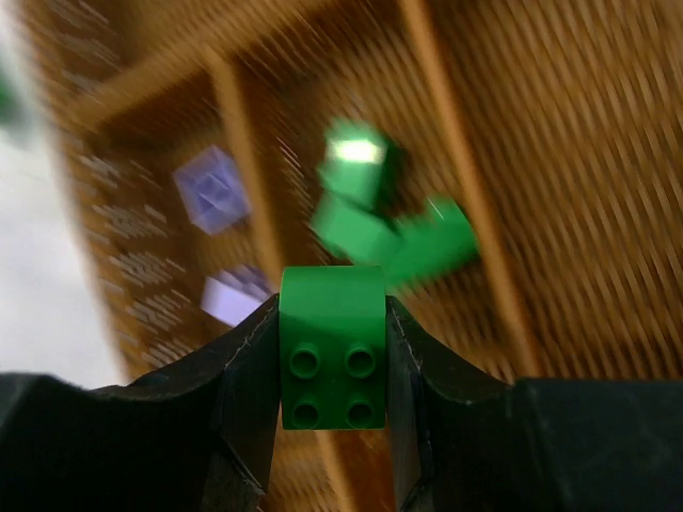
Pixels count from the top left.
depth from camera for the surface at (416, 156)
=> about 20.5 cm
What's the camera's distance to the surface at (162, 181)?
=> about 25.2 cm
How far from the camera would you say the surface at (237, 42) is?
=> about 17.9 cm
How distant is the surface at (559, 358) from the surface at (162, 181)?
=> about 23.7 cm
